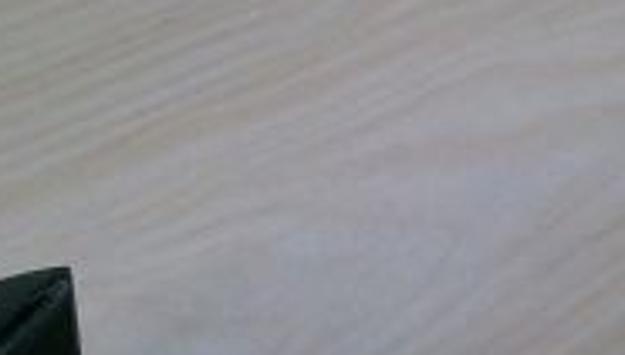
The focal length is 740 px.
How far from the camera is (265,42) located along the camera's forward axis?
182mm

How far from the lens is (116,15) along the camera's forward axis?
19.0cm

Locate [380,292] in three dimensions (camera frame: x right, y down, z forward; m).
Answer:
(0.014, 0.023, 0.144)

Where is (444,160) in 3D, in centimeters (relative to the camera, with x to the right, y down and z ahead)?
(2.9, -0.3, 15.9)

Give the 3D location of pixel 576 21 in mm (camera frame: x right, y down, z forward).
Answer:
(64, -37, 178)

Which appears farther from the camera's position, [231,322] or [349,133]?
[349,133]

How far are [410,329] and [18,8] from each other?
12.8cm

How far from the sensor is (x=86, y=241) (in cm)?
15.6

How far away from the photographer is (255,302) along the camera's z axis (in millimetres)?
145

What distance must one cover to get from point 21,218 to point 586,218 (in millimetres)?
119

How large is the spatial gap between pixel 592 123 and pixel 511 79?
0.02 m

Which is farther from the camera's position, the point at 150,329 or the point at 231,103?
the point at 231,103

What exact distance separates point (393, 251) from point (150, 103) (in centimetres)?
6.7

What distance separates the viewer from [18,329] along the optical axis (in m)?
0.08

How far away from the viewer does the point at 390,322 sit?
14.0 cm

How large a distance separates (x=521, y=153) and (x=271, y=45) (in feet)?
0.21

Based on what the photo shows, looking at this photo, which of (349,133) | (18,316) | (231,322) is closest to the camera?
(18,316)

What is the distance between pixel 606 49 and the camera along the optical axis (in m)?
0.17

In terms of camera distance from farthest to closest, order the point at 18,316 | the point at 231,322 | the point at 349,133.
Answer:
the point at 349,133, the point at 231,322, the point at 18,316

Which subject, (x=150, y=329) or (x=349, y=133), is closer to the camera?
(x=150, y=329)

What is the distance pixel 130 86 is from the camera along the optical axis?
0.582 feet

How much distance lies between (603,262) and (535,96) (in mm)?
43

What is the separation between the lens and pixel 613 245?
5.72 inches
